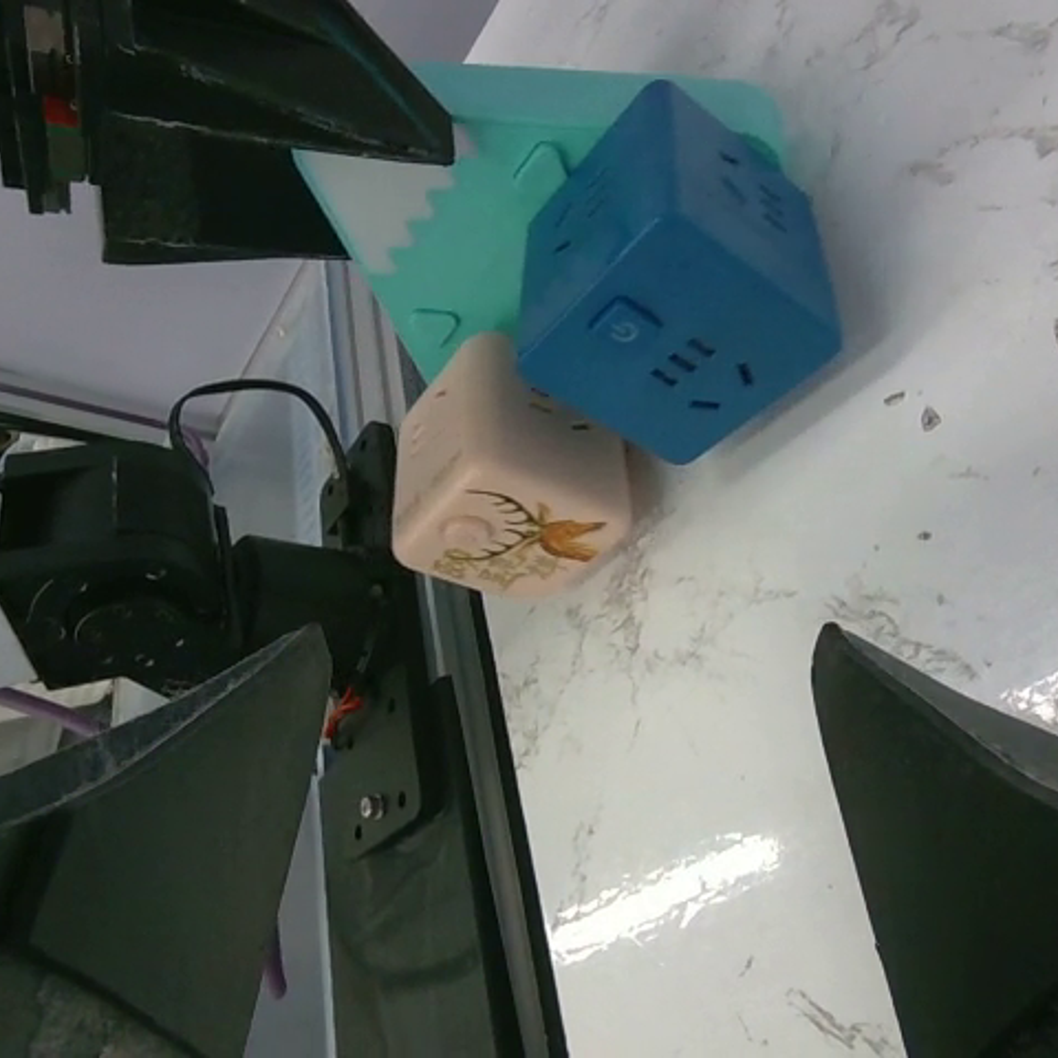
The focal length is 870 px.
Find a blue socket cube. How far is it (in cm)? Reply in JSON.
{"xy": [679, 309], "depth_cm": 19.1}
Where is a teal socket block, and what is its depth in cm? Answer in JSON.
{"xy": [435, 236], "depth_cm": 23.9}
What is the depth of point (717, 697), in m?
0.235
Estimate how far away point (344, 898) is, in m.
0.372
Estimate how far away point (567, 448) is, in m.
0.243
